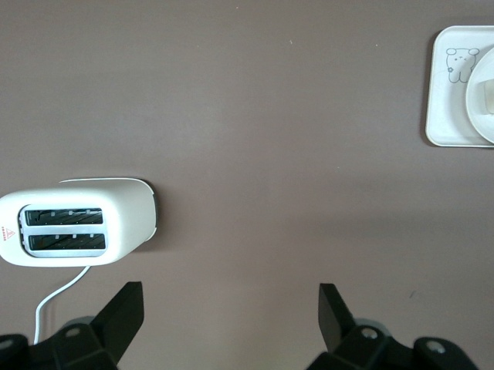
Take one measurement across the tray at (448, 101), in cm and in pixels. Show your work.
Physical span ≈ 22.3 cm
Edge pixels: (459, 26), (459, 146)
Apparent span = 146 − 26 = 120 px
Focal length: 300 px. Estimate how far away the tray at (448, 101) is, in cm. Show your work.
Depth = focal length × physical span / apparent span = 300 × 22.3 / 120 = 55.8 cm
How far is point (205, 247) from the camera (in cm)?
63.2
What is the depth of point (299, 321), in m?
0.644
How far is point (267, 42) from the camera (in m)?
0.577
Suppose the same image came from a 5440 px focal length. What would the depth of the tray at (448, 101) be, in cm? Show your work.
Depth = focal length × physical span / apparent span = 5440 × 22.3 / 120 = 1010.9 cm
